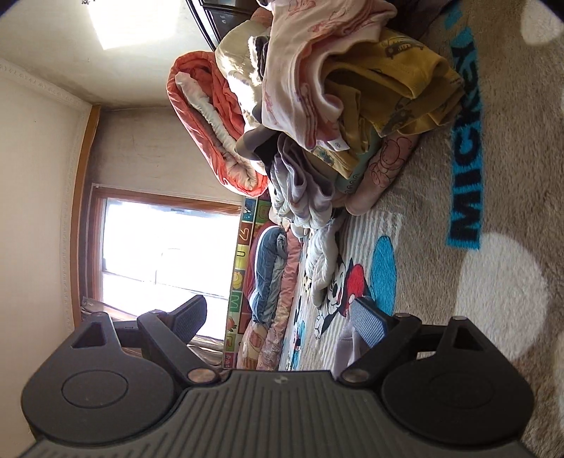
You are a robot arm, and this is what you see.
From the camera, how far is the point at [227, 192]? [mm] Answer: 1873 mm.
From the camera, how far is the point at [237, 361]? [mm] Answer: 1747 mm.
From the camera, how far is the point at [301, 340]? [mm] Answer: 747 mm.
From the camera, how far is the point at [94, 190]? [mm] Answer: 1906 mm.
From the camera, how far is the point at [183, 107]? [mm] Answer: 756 mm.
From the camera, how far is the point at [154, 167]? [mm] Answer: 1872 mm.
